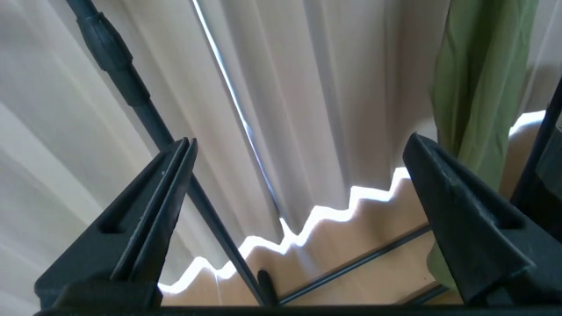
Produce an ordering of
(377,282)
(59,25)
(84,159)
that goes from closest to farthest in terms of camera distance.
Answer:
1. (59,25)
2. (84,159)
3. (377,282)

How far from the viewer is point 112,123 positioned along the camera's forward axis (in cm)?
53.4

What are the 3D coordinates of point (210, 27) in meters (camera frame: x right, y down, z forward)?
(-0.121, -0.230, 0.498)

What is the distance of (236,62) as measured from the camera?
0.548 meters

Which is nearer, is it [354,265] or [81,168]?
[81,168]

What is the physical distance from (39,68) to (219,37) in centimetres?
28.9

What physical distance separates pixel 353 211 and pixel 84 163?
76.9 centimetres

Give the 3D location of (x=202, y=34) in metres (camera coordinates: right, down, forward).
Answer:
(-0.136, -0.218, 0.499)

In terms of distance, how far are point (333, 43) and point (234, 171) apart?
1.199 ft

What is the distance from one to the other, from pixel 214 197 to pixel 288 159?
21.2 centimetres

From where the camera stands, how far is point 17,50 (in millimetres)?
421

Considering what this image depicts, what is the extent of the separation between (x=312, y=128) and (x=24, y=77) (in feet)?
1.790

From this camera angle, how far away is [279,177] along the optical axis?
2.473 feet

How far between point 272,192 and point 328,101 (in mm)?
283

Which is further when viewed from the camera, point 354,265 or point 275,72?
point 354,265

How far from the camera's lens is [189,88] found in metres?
0.546

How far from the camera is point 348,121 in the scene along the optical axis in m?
0.717

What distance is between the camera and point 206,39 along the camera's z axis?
506 mm

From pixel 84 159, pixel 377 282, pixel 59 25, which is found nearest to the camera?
pixel 59 25

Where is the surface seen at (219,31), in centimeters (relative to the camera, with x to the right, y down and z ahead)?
(-10.6, -22.7, 50.6)

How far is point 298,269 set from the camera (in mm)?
881

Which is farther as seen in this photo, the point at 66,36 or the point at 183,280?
the point at 183,280

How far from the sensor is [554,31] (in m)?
0.726
